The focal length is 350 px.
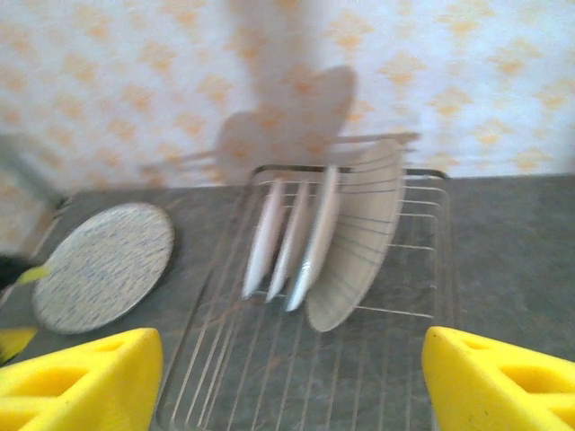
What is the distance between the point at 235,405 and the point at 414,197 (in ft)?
1.434

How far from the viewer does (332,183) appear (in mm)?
411

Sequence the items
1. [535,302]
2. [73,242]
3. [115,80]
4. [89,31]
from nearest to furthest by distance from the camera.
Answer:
[535,302] → [89,31] → [115,80] → [73,242]

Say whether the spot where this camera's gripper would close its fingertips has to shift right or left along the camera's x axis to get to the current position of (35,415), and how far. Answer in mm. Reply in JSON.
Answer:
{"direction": "left", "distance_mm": 42}

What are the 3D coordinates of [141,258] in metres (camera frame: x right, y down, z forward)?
(-0.268, 0.082, 0.627)

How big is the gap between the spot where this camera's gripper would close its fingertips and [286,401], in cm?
42.4

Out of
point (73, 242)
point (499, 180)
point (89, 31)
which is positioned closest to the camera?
point (89, 31)

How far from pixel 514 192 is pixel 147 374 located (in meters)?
0.656

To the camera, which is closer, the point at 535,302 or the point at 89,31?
the point at 535,302

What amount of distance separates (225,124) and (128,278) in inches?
12.39

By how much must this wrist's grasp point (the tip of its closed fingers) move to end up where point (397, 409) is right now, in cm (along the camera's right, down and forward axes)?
(13.1, 20.8, 33.6)

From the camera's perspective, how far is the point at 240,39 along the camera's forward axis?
49.1 centimetres

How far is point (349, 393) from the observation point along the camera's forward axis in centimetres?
45.1

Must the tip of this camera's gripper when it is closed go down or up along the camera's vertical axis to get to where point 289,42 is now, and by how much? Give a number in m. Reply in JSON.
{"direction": "up", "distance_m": 0.271}

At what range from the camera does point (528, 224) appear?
1.797 ft

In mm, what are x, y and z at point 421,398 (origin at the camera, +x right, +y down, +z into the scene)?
(162, 230, 432)

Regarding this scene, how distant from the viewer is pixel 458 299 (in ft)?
1.631

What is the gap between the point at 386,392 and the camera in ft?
1.453

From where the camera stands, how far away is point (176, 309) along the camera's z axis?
1.893ft

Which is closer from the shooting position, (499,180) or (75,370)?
(75,370)

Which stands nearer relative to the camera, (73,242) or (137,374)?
(137,374)

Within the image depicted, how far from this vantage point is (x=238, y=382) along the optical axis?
19.13 inches

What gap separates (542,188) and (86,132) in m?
0.827

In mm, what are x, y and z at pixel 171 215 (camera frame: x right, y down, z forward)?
(-244, 5, 714)

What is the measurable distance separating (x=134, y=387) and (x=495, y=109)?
1.941 feet

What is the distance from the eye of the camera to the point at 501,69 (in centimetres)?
47.4

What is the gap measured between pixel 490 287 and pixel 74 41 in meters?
0.714
